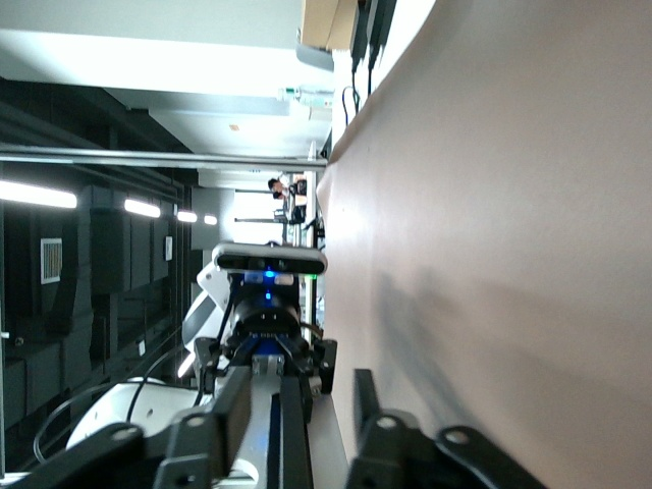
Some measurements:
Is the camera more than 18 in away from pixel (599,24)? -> No
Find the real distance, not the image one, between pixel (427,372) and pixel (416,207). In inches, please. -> 7.6 in
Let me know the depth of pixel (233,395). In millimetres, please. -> 136 mm
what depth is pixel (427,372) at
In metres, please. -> 0.426 m
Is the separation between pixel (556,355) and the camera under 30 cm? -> Yes
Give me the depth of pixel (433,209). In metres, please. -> 0.425 m
